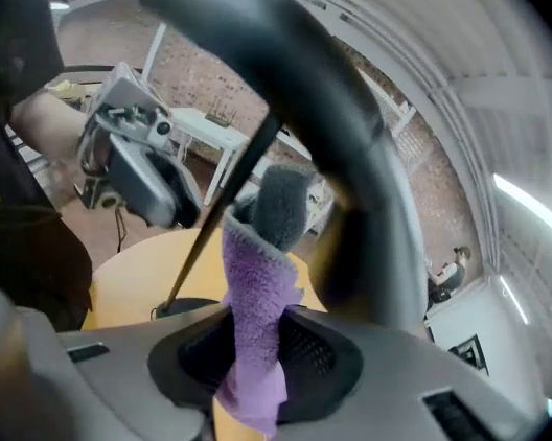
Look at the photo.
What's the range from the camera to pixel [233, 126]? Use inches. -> 74.2 in
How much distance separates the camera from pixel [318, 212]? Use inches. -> 68.3 in
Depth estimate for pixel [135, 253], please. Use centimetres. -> 32.1 cm
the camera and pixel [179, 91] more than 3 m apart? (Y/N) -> N
